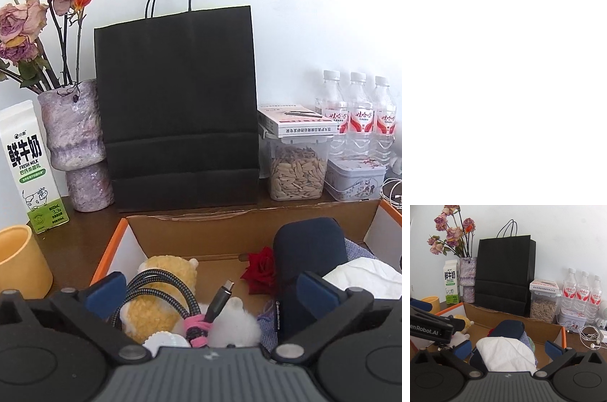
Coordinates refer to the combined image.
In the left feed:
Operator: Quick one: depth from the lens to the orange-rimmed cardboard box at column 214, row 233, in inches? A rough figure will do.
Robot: 12 in from the camera.
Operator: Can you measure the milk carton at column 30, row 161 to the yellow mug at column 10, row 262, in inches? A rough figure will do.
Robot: My estimate is 8 in.
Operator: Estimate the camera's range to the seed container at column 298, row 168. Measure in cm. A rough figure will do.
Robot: Roughly 42 cm.
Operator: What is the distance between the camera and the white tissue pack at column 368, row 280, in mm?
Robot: The depth is 179 mm.
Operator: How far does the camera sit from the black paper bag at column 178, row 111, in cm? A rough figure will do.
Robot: About 40 cm.
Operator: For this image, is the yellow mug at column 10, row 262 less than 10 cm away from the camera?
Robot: No
